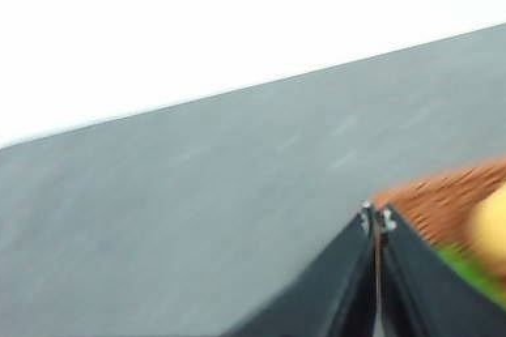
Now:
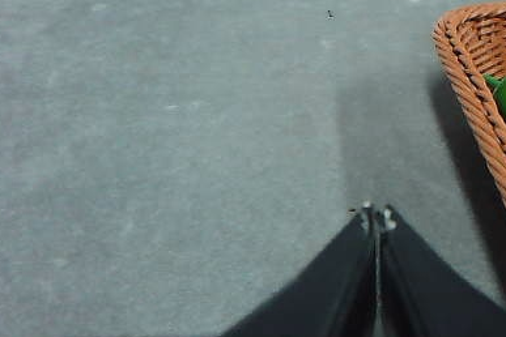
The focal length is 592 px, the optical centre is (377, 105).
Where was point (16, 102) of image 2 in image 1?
[3, 327]
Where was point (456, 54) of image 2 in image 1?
hidden
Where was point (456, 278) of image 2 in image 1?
on the gripper
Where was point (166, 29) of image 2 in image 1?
[127, 226]
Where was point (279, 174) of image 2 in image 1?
out of view
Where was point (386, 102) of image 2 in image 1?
hidden
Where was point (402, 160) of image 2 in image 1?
hidden
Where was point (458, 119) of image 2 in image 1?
hidden
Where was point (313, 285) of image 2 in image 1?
on the gripper
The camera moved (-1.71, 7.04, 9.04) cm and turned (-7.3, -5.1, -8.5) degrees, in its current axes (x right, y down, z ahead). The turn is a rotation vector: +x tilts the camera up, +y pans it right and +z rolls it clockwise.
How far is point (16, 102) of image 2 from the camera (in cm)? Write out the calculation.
In image 1: (3, 327)
Lens distortion: small
Corrected for the turn = (3, 327) rotated by (7.3, 5.1, 8.5) degrees = (63, 187)
Parallax in y = 187 - 102 = 85 px
Pixels from centre = 187 - 105 = 82 px
Depth = (focal length · move down - pixels from centre · move ahead) / parallax = (592 · 7.04 - 82 · 9.04) / 85 = (4167.68 - 741.28) / 85 = 3426.4 / 85 = 40.3 cm
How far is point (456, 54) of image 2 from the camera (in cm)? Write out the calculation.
In image 1: hidden, so can't triangulate
Depth by eye ≈ 30.3 cm
